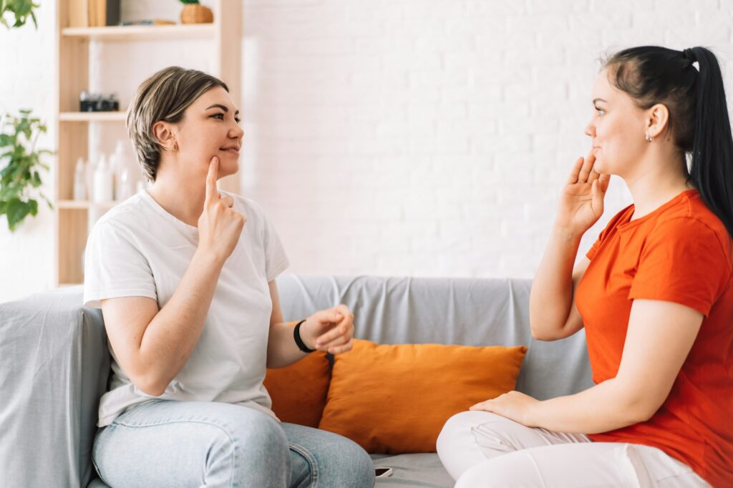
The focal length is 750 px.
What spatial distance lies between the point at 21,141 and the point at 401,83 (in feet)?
6.19

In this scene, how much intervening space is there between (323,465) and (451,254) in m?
1.80

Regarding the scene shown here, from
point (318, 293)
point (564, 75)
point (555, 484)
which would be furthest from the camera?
point (564, 75)

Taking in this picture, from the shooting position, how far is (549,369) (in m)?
2.31

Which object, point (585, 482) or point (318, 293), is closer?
point (585, 482)

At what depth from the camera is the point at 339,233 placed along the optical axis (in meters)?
3.47

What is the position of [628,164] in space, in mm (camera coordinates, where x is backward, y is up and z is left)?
(-1559, 165, -546)

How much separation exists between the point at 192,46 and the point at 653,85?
8.38ft

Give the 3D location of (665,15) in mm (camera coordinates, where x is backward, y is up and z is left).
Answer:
(-3152, 962, -1257)

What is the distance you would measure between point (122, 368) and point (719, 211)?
53.1 inches

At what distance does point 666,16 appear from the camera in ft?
10.3

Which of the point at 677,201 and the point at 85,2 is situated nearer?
the point at 677,201

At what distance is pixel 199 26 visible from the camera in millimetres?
3295

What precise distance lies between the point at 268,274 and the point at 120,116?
1.72 m

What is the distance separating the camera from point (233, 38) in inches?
133

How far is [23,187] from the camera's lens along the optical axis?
3615 mm

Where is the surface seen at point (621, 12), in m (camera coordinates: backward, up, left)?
(-3.18, 0.98, -1.08)

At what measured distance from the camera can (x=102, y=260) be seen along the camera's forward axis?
5.41 feet

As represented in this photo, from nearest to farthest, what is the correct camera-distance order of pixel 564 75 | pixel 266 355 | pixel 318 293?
pixel 266 355 < pixel 318 293 < pixel 564 75

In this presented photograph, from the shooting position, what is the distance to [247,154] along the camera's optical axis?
3.50m

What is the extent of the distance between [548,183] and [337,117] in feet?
3.26

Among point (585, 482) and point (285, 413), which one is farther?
point (285, 413)

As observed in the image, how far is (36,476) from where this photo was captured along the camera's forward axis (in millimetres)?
1700
